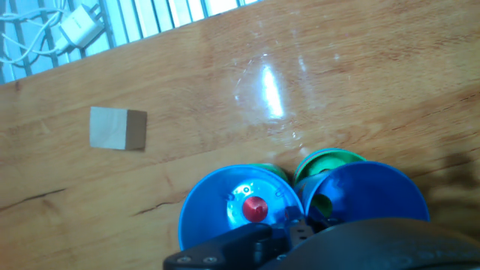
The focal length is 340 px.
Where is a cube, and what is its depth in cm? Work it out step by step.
Pixel: (117, 124)
Opposite edges: (90, 126), (146, 131)
Apparent size = √((146 - 90)² + (131 - 126)²) = 56 px
Physical size ≈ 6.7 cm
Distance from the camera = focal length · physical size / apparent size = 340 · 6.7 / 56 = 40.7 cm
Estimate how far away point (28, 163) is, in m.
0.48
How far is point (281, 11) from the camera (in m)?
0.42
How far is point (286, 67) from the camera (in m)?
0.42
